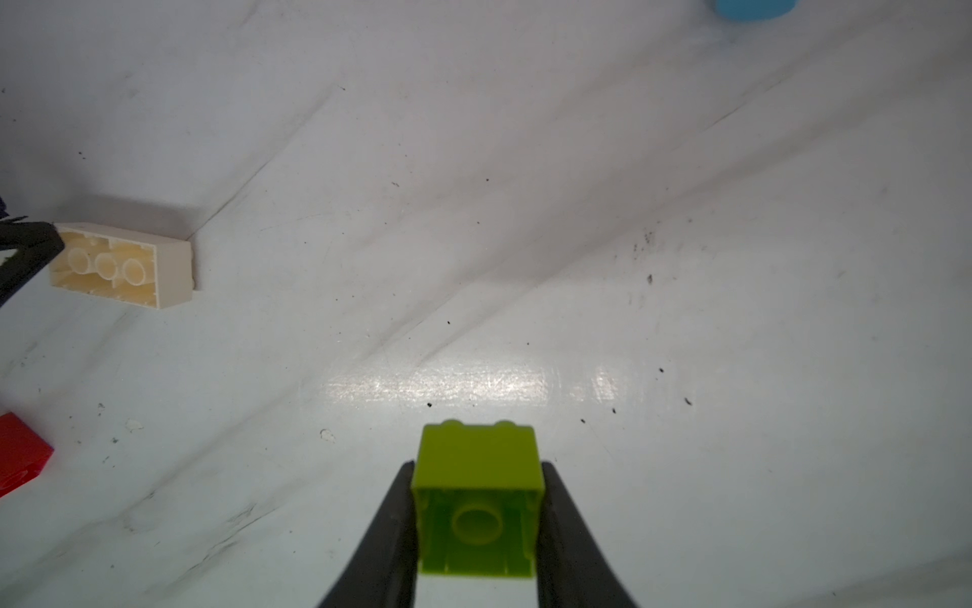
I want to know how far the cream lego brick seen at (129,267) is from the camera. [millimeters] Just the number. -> 172
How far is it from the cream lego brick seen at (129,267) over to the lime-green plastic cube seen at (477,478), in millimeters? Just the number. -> 205
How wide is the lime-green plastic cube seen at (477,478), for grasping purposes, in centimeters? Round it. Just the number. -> 3
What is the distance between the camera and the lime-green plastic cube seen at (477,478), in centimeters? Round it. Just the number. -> 8
